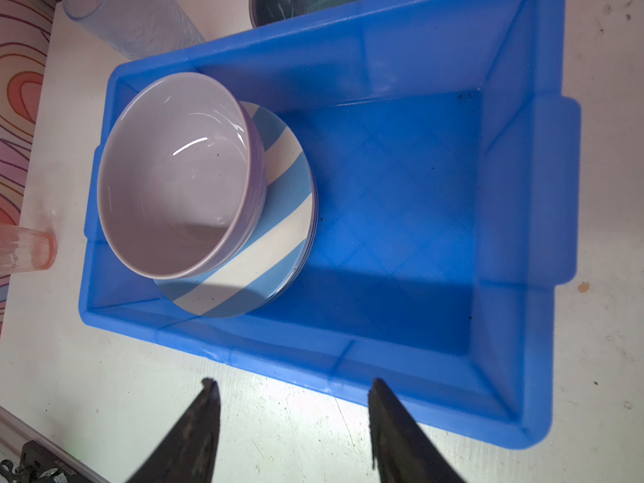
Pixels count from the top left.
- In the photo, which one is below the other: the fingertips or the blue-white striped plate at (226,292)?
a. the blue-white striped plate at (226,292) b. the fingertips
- b
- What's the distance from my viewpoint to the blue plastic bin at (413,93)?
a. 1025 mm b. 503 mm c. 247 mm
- c
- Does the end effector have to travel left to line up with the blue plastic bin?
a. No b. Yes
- a
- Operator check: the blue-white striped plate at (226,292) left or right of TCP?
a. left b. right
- a
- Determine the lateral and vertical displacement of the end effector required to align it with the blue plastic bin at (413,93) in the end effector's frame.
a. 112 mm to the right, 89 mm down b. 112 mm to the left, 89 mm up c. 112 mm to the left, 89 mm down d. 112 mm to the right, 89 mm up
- d
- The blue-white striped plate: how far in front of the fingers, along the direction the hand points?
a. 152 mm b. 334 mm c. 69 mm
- a
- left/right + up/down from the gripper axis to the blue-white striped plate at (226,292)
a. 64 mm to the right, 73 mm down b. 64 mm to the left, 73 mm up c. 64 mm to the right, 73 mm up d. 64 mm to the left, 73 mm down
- d
